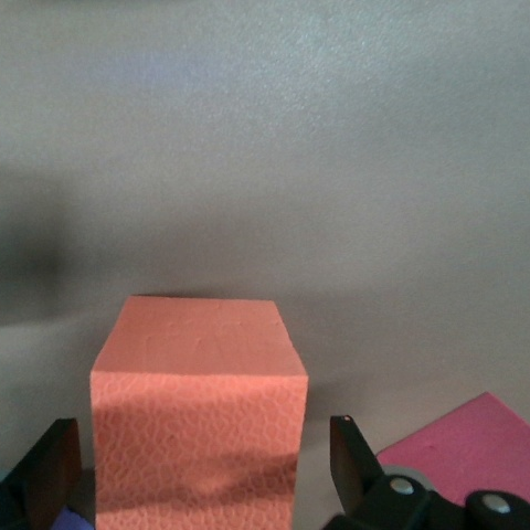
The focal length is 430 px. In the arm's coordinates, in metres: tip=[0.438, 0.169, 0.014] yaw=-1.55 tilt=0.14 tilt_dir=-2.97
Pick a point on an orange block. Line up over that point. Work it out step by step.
Orange block: pixel (197, 425)
Spot straight below the gripper: (205, 422)
Offset right in the image ≈ 0.000 m
Offset up in the image ≈ 0.027 m
Image right, in the arm's axes = (cos(yaw), sin(yaw)) = (cos(-1.55), sin(-1.55)) = (0.021, -1.000)
Image up, in the arm's axes = (-sin(yaw), cos(yaw)) = (1.000, 0.021)
Move = offset right × image right + offset up × image up = 0.000 × (0.021, -1.000) + 0.027 × (1.000, 0.021) = (0.027, 0.001) m
Goal = tip + move = (0.438, 0.169) + (0.027, 0.001) = (0.465, 0.170) m
Length of the move = √(0.027² + 0.001²) = 0.027 m
Lined up already (within 0.02 m)? 0.027 ≥ 0.02, so no
